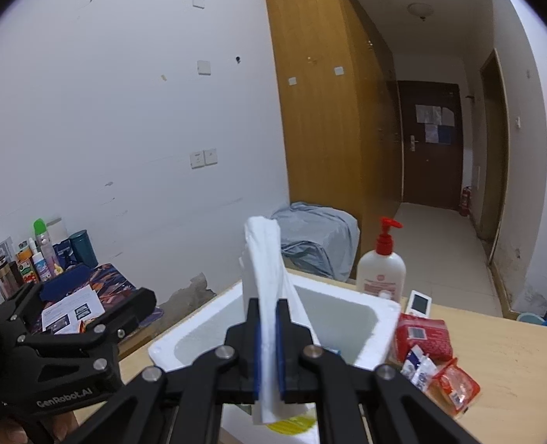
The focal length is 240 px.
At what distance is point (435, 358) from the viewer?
9.67 inches

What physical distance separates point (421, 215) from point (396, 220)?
0.495 metres

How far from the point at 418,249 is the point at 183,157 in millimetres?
2223

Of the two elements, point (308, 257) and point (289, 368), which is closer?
point (289, 368)

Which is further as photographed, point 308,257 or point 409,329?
point 308,257

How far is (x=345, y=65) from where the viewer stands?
1268 mm

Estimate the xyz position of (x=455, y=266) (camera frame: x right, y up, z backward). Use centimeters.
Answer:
(167.8, -35.8, -169.8)

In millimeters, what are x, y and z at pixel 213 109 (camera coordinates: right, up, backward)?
(-325, 632, -1194)

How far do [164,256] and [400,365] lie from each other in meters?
1.084

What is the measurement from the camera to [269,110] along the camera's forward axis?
1564 millimetres

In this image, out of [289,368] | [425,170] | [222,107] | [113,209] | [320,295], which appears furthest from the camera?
[425,170]

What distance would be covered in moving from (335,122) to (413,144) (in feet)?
8.454

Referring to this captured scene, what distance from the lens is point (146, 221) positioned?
977 mm

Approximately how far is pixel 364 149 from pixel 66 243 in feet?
5.703

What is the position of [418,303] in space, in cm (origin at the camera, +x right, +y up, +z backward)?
(28.3, -14.9, -38.0)

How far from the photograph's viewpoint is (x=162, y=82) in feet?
3.012

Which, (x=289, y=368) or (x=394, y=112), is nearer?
(x=289, y=368)

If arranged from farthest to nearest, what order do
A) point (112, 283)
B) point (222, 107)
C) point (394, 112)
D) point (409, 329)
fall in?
point (394, 112), point (222, 107), point (112, 283), point (409, 329)

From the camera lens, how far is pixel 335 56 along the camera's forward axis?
1.276 meters

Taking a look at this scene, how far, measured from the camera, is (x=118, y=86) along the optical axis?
0.750 metres

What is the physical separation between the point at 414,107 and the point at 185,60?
3472mm

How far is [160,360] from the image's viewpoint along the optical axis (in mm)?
161

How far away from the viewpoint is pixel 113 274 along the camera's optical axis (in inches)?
25.57
